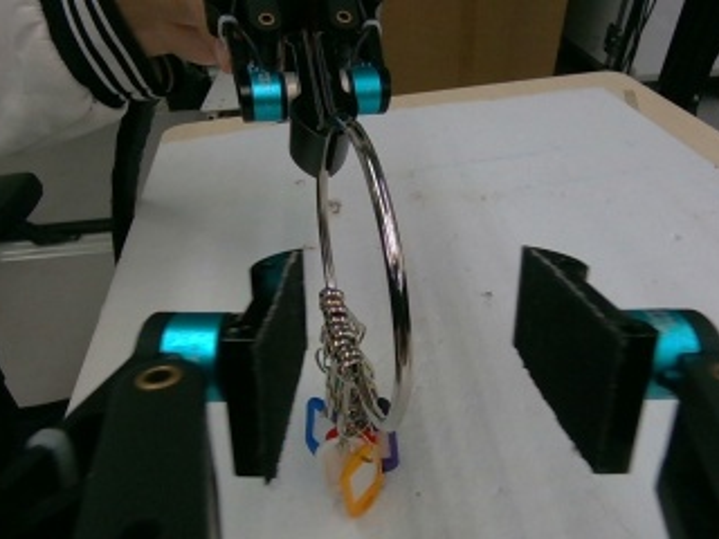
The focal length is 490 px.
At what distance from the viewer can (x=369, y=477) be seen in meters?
0.216

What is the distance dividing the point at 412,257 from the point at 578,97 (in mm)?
342

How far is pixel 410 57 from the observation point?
184.0 cm

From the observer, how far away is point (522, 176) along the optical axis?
43.1cm

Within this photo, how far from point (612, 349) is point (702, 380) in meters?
0.013

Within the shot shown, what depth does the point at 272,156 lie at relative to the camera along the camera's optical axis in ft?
1.607

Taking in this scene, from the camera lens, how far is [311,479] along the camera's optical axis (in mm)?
234

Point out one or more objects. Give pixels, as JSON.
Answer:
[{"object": "ring", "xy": [392, 279]}, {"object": "tags", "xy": [358, 466]}]

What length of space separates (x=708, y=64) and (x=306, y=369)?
1383 millimetres

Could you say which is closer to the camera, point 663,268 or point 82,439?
point 82,439

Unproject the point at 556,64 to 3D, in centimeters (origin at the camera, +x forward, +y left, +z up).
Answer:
(194.5, -78.9, 82.5)

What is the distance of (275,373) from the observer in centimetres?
8.8

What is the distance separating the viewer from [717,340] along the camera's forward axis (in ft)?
0.262

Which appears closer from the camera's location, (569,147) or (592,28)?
(569,147)

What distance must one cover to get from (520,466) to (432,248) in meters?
0.172

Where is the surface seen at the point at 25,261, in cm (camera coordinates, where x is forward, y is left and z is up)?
(165.1, 113.3, 2.6)

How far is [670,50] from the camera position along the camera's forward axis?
1218 millimetres

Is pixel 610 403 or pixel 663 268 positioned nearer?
pixel 610 403
